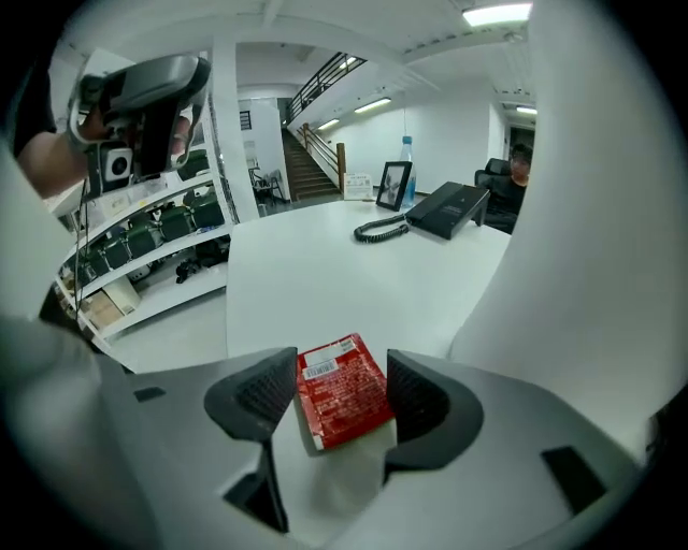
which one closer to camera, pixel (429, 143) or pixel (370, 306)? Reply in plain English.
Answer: Pixel (370, 306) is nearer the lens.
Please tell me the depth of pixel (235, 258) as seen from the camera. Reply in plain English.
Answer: 28.1 centimeters.
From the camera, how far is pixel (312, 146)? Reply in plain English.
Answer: The depth is 417.8 centimeters.
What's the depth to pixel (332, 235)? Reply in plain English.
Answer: 33.8 centimeters or so.
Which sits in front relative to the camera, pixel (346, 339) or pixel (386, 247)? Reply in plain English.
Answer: It's pixel (346, 339).
